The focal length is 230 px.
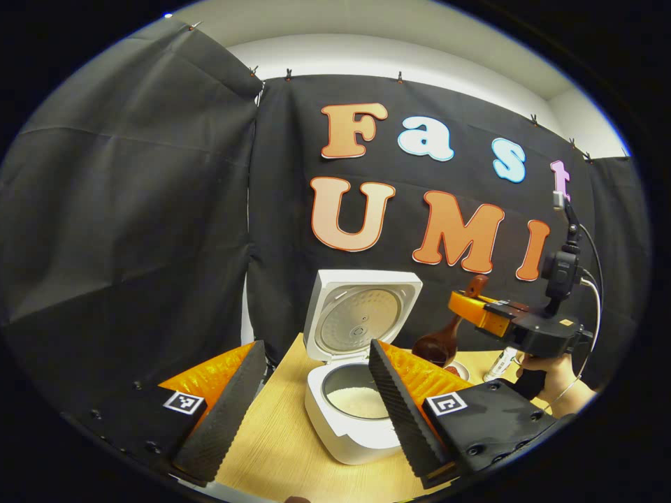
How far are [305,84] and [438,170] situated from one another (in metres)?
0.723

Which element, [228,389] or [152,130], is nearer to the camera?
[228,389]

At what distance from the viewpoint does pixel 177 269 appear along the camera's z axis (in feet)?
1.657

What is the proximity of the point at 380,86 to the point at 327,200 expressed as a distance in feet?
2.134

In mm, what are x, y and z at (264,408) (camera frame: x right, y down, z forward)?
(-160, 432, 393)

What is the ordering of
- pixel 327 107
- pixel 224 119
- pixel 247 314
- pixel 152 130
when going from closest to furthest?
pixel 152 130
pixel 224 119
pixel 327 107
pixel 247 314

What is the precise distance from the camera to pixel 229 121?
2.047 feet

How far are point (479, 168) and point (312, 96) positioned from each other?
773 mm

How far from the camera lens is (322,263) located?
2.729 feet

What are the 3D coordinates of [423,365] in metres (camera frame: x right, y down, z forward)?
(0.053, 0.074, 0.107)

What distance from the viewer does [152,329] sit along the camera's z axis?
405 millimetres

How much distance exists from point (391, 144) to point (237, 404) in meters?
0.893

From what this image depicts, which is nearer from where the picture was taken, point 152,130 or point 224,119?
point 152,130

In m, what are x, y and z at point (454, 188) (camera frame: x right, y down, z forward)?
(0.452, -0.266, 0.725)

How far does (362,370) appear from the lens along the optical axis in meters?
0.427

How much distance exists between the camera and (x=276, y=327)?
0.931 meters

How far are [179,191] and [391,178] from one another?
69.0cm

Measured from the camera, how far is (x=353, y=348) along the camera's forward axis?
1.395 ft

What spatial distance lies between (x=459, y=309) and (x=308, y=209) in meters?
0.673

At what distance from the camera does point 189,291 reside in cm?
55.3

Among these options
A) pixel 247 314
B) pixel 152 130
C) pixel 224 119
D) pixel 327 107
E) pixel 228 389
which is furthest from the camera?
pixel 247 314

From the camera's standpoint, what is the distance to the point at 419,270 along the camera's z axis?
783 millimetres
